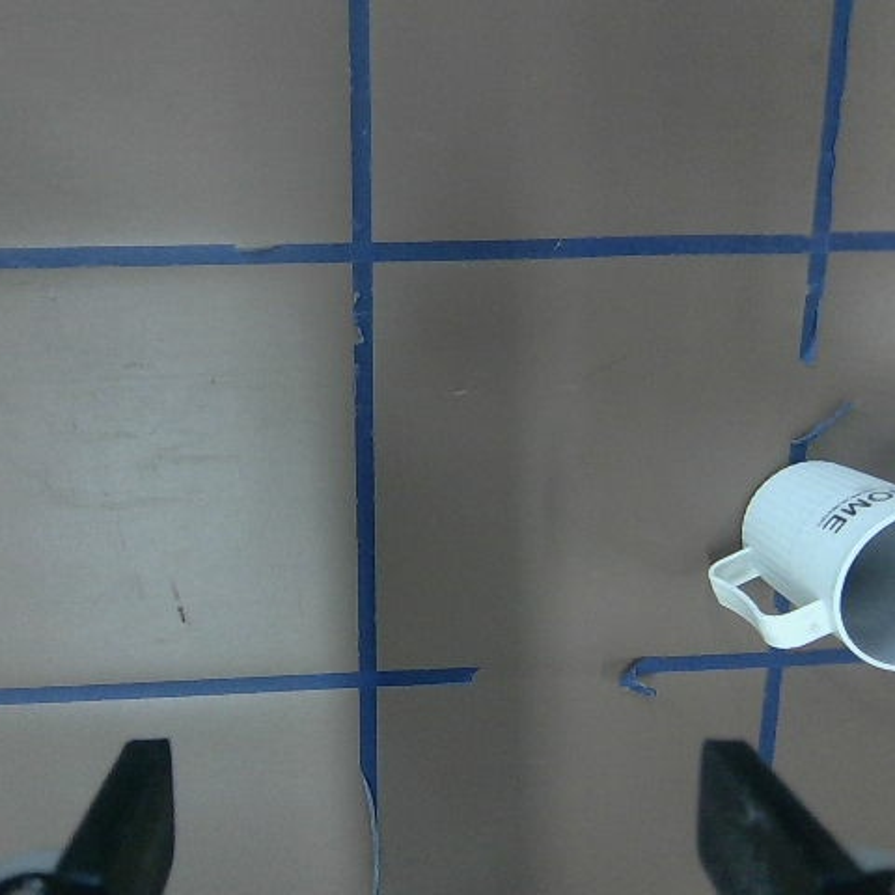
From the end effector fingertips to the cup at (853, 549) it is 31.0cm.
